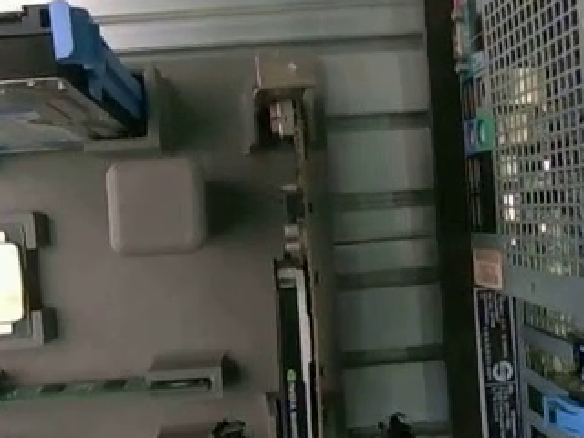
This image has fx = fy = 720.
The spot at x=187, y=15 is 0.000 m above the tabletop.
